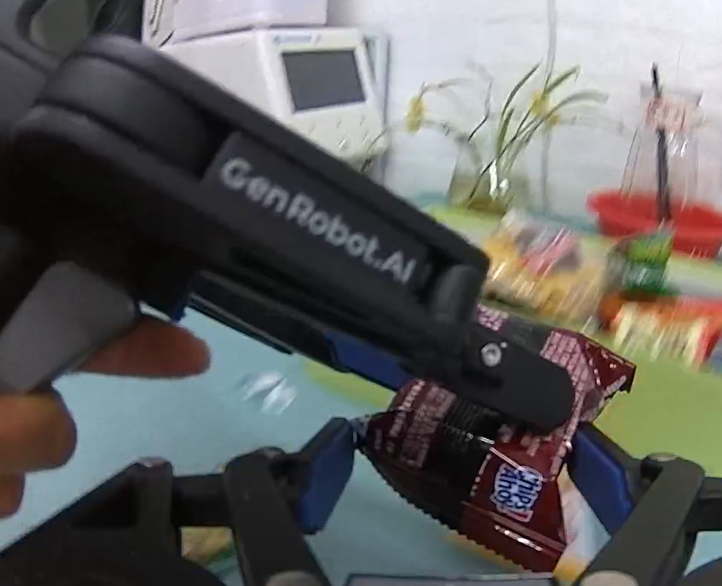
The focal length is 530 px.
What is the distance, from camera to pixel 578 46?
644 mm

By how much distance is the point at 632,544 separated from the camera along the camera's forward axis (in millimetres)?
60

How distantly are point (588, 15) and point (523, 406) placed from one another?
0.699 metres

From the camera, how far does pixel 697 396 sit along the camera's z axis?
0.206m

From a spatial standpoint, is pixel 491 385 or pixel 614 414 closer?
pixel 491 385

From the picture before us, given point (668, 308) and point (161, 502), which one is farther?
point (668, 308)

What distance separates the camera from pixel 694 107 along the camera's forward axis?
501 millimetres

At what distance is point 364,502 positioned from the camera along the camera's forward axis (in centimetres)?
27.5

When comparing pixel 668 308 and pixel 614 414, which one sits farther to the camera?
pixel 668 308

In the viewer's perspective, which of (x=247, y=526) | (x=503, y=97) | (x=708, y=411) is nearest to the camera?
(x=247, y=526)

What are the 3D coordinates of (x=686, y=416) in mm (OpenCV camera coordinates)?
(150, 59, 213)

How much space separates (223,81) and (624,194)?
24.16 inches

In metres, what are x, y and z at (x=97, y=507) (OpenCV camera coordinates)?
(-0.045, 0.034, 0.076)

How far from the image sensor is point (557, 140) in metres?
0.716

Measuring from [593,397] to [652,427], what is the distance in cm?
12.5

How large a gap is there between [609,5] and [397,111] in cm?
39.8

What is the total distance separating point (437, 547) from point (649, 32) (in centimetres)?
66.4

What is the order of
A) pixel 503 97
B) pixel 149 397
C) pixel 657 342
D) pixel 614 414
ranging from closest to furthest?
pixel 614 414, pixel 657 342, pixel 149 397, pixel 503 97

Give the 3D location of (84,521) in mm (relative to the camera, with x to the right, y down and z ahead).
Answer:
(-45, 35, 71)

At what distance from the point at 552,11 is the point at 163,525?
30.58 inches

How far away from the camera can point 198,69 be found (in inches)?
32.27

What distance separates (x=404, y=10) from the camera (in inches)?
31.70

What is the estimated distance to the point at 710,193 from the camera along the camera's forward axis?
52.4 centimetres
